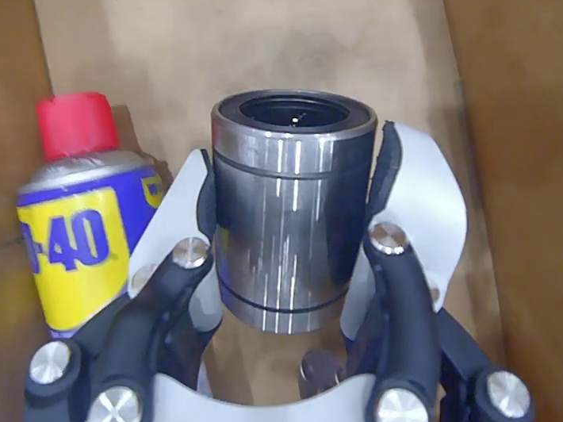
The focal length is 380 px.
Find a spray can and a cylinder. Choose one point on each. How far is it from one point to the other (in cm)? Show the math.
Spray can: pixel (86, 209), depth ≈ 15.4 cm
Cylinder: pixel (293, 157), depth ≈ 9.8 cm
Gap in the image plane ≈ 8.4 cm
Depth gap = 15.4 − 9.8 = 5.6 cm
Distance = √(gap in the image plane² + depth gap²) = √(8.4² + 5.6²) = 10.1 cm
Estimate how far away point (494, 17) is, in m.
0.134
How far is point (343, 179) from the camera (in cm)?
10.3
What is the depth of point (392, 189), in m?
0.091
